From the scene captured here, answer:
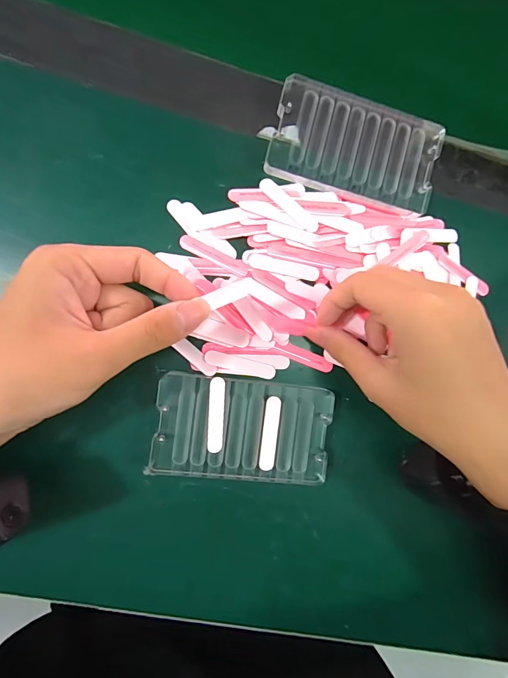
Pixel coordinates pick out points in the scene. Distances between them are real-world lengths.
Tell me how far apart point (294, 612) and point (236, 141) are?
1.129 feet

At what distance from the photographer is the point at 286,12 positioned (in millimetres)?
461

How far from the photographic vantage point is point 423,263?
26.6cm

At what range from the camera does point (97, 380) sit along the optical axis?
174mm

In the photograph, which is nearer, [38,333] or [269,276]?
[38,333]

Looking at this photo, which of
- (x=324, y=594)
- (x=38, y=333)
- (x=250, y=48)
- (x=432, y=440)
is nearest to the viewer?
(x=38, y=333)

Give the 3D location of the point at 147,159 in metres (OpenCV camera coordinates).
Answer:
(-0.073, -0.123, 0.247)

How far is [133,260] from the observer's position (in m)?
0.20

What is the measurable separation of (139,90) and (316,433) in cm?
27.0

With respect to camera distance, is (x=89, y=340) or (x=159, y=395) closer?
(x=89, y=340)

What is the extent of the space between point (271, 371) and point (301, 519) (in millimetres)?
112

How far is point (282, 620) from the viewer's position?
0.857 ft

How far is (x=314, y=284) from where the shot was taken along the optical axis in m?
0.26

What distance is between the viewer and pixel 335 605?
268 mm

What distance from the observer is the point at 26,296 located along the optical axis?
0.554 ft

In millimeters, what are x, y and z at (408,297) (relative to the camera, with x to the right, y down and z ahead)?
(82, -22, 190)

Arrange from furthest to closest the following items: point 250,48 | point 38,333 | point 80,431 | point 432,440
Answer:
point 250,48
point 80,431
point 432,440
point 38,333

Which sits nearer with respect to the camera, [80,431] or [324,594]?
[80,431]

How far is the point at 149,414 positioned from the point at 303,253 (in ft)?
0.51

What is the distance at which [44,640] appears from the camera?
288 millimetres

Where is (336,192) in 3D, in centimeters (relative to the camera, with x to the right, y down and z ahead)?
(6.2, -11.0, 26.8)

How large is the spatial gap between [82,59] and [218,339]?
211mm

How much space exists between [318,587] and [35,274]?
28.1cm
